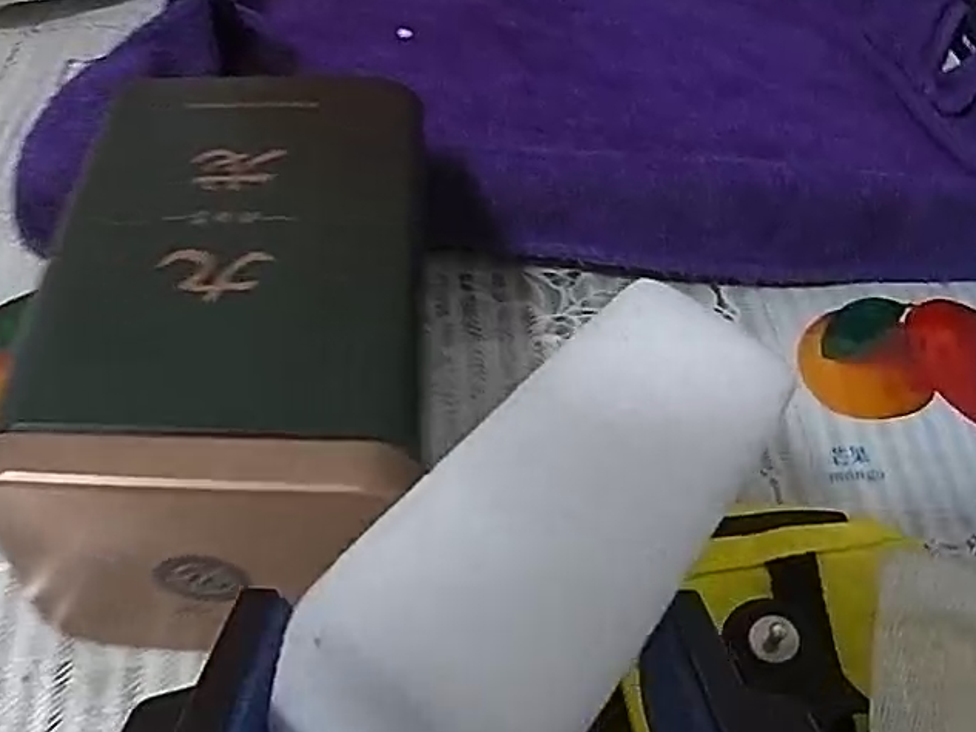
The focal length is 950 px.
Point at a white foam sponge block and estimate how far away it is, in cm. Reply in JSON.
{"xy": [452, 655], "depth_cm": 9.9}
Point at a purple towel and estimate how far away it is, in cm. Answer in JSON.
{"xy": [649, 85], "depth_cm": 33.7}
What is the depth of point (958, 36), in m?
0.36
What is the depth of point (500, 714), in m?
0.10
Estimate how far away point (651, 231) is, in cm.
25.9
